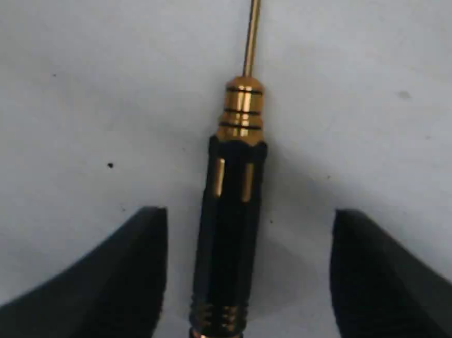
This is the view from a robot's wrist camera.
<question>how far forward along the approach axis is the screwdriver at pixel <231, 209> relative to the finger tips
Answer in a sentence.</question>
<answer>The along-axis distance from the fingertips to the screwdriver at pixel <231, 209> works out to 20 millimeters.</answer>
